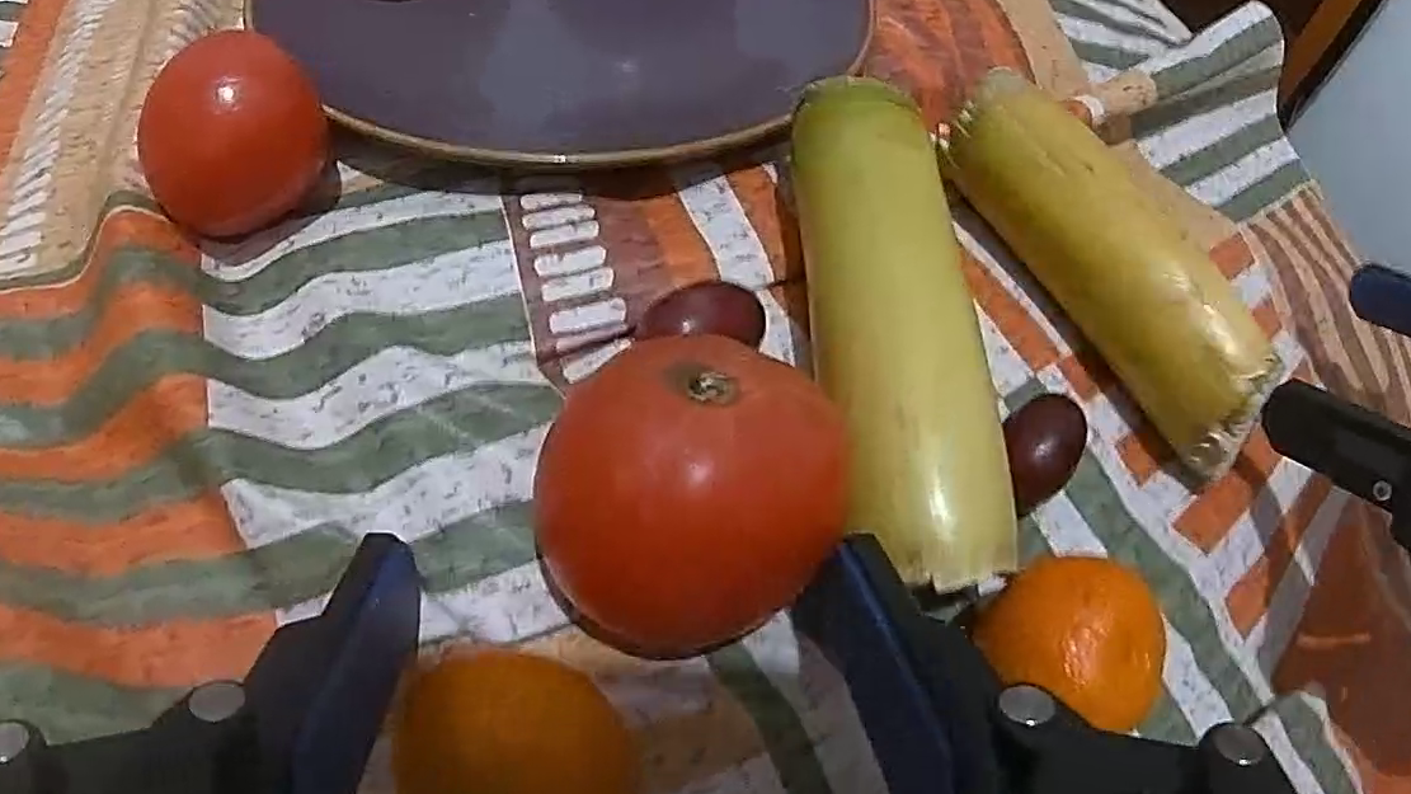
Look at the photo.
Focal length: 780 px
To place the tomato at x=694, y=466 at the small orange at x=1075, y=626, the robot would have to move it horizontally to the right in the image.
the on-screen vertical direction for getting the small orange at x=1075, y=626 to the tomato at x=694, y=466 is up
